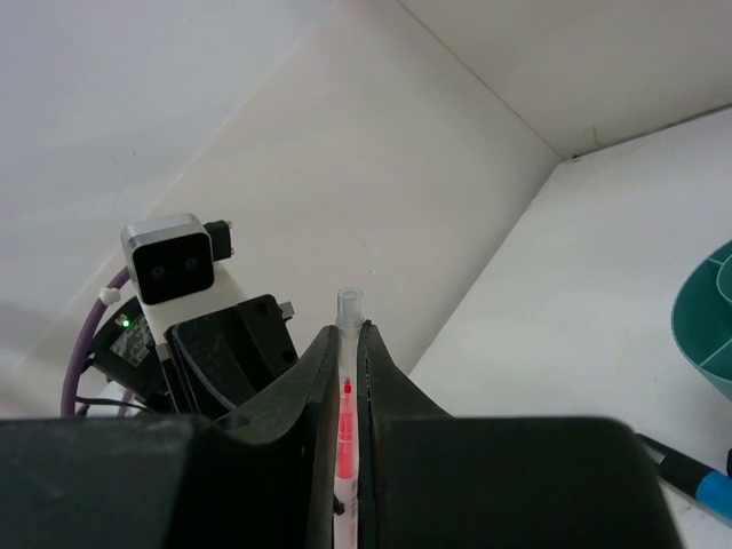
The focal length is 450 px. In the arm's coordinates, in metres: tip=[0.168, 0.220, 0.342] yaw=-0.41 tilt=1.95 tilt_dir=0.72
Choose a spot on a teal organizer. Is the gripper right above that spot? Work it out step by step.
Teal organizer: pixel (702, 308)
Spot straight below the gripper: below the picture
Gap right in the picture ≈ 0.131 m
Gap up in the picture ≈ 0.189 m
Picture right, in the arm's axes = (cos(yaw), sin(yaw)) = (cos(-0.41), sin(-0.41)) = (0.917, -0.399)
Picture up, in the arm's axes = (-sin(yaw), cos(yaw)) = (0.399, 0.917)
Move = gap right × picture right + gap up × picture up = 0.131 × (0.917, -0.399) + 0.189 × (0.399, 0.917) = (0.196, 0.121) m
Target = tip + move = (0.168, 0.220) + (0.196, 0.121) = (0.364, 0.341) m
Length of the move = √(0.196² + 0.121²) = 0.230 m
Lined up (within 0.02 m)? 0.230 ≥ 0.02, so no
